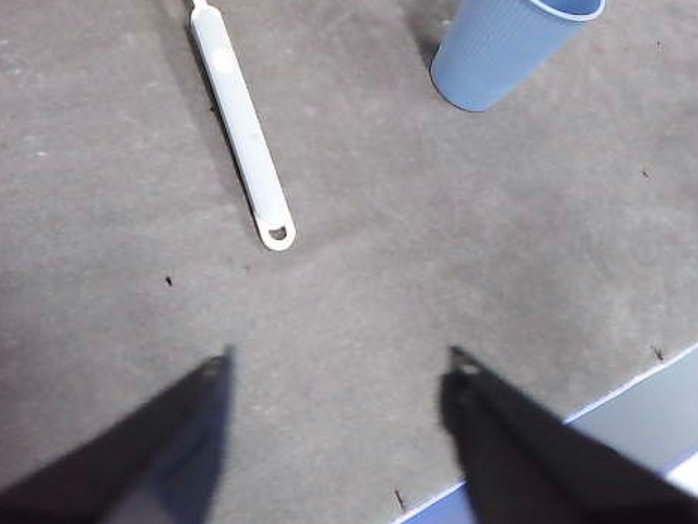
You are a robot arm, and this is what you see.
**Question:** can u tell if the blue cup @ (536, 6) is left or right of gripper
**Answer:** right

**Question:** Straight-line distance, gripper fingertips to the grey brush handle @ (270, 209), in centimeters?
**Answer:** about 26.0 cm

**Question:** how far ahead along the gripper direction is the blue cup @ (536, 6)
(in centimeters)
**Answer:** about 32.7 cm

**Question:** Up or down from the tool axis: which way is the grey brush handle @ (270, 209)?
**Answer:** down

